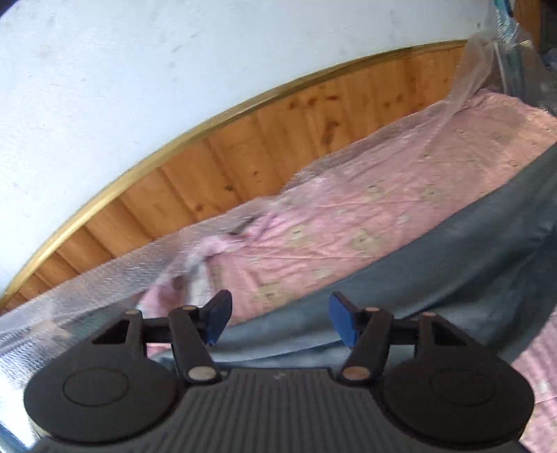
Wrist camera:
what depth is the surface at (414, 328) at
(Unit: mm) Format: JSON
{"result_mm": 84}
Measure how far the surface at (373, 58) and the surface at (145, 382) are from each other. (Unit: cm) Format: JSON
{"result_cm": 60.1}
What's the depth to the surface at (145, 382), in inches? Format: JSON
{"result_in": 2.0}
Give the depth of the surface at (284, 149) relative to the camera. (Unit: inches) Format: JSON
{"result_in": 18.8}
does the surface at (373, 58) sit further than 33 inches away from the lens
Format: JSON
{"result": false}
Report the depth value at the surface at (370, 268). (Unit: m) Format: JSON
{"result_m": 0.359}
